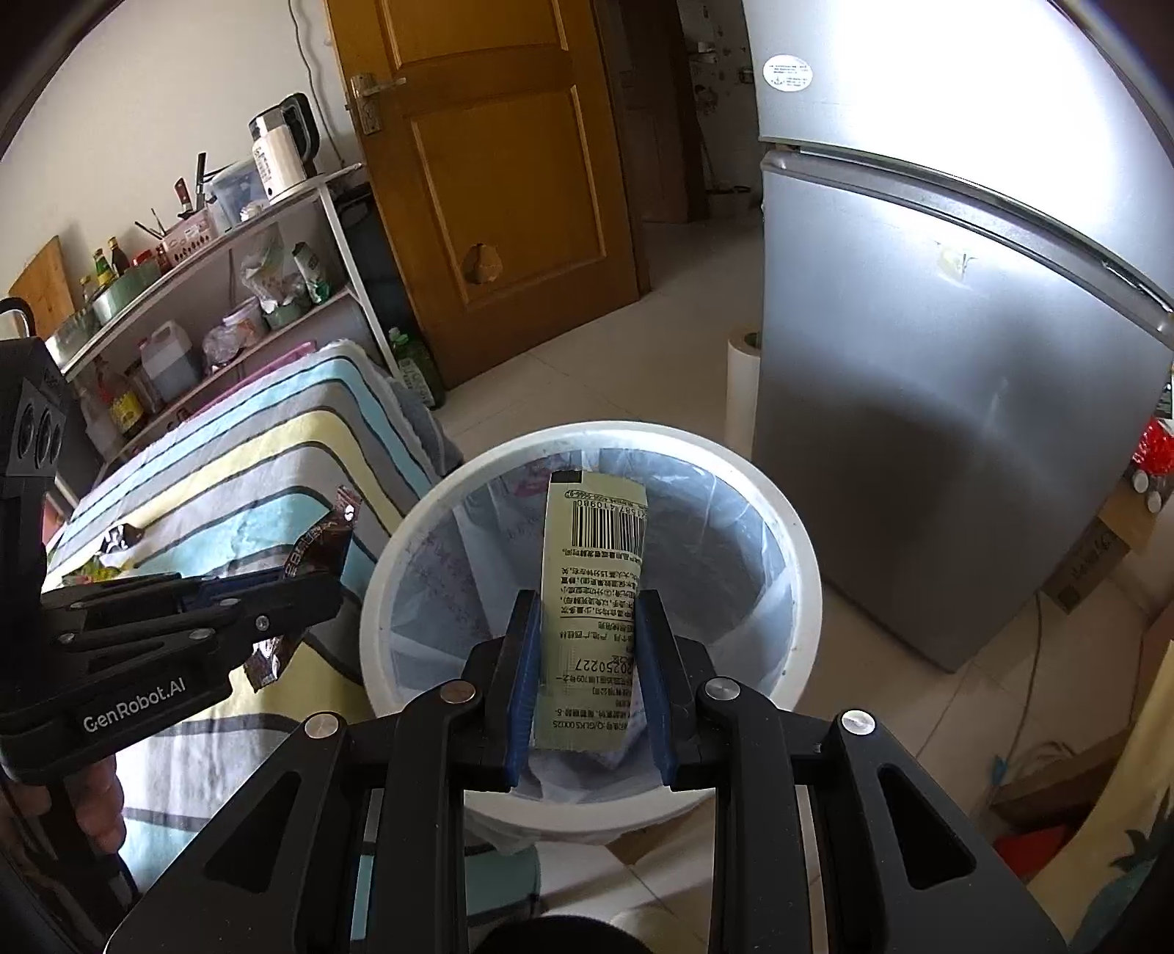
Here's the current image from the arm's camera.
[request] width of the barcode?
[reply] 1.4 centimeters.
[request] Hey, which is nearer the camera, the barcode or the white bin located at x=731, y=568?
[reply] The barcode.
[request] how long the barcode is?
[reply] 2.1 centimeters.
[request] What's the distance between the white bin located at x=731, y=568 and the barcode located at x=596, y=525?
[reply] 19.4 centimeters.
